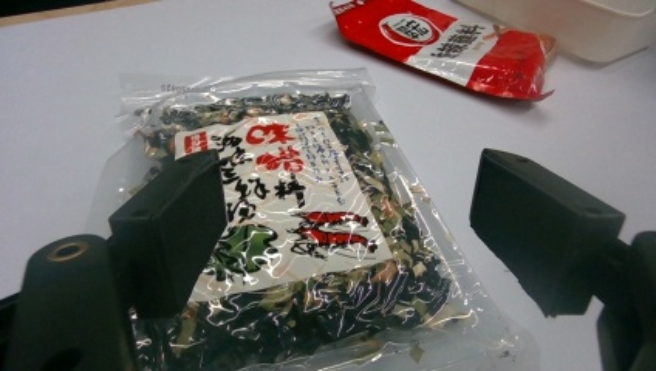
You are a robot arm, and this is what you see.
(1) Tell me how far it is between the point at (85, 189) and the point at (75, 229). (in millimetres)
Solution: Approximately 29 millimetres
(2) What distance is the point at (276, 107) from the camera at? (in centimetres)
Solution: Approximately 23.8 centimetres
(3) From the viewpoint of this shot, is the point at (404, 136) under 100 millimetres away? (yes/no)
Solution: No
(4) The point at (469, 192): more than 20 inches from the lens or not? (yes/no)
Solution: No
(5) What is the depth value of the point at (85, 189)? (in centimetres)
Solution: Approximately 19.1 centimetres
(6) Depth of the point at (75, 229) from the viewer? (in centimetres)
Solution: Approximately 17.1 centimetres
